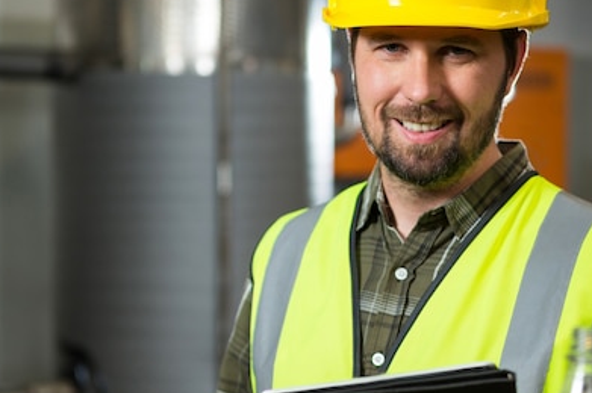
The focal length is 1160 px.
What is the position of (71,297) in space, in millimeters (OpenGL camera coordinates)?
(-861, -388, -4478)

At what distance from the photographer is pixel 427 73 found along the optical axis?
1.39 meters

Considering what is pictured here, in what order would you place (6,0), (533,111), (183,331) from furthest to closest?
(533,111), (6,0), (183,331)

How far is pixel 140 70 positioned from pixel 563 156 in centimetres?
352

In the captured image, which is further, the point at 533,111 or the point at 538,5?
the point at 533,111

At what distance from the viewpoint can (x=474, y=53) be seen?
55.6 inches

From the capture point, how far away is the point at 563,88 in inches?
271

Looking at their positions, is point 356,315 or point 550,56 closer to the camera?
point 356,315

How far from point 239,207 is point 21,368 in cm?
152

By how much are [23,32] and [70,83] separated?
2.54 feet

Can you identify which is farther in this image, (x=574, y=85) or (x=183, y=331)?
(x=574, y=85)

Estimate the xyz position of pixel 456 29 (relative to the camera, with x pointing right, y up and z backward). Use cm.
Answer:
(19, 20, -140)

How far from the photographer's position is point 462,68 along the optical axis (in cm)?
141

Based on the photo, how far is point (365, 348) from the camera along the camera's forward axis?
4.78 ft

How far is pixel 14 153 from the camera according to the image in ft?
16.7

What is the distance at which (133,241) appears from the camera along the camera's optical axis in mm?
4261

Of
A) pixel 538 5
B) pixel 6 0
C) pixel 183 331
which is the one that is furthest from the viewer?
pixel 6 0

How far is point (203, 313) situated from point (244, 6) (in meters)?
1.13

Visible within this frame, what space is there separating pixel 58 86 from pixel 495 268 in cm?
342

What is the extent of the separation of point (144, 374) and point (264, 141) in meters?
0.96

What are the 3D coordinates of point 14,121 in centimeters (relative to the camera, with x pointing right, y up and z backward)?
(-122, 32, -508)

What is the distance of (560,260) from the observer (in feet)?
4.44

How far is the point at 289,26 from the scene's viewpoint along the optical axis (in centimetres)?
433
